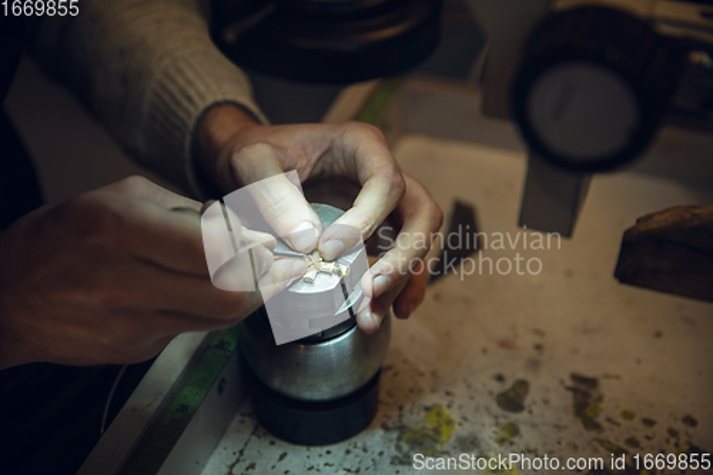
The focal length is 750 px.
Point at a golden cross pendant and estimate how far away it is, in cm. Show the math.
Location: (322, 267)
Opposite edges: (307, 267), (348, 268)
Size in the image = √((348 − 307)² + (268 − 267)²) = 41 px
Actual size ≈ 2.0 cm
Distance = focal length × actual size ÷ size in the image = 750 × 2.0 ÷ 41 = 36.6 cm
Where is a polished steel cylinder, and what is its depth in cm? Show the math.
Location: (315, 353)
Opposite edges: (247, 361), (390, 337)
Size in the image = √((390 − 247)² + (361 − 337)²) = 145 px
Actual size ≈ 7.3 cm
Distance = focal length × actual size ÷ size in the image = 750 × 7.3 ÷ 145 = 37.8 cm
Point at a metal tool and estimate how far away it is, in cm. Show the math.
Location: (317, 361)
Opposite edges: (305, 444), (340, 210)
Size in the image = √((340 − 305)² + (444 − 210)²) = 237 px
Actual size ≈ 12.1 cm
Distance = focal length × actual size ÷ size in the image = 750 × 12.1 ÷ 237 = 38.3 cm
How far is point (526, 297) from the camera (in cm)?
50.2
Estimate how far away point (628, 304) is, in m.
0.492
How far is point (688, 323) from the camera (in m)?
0.478
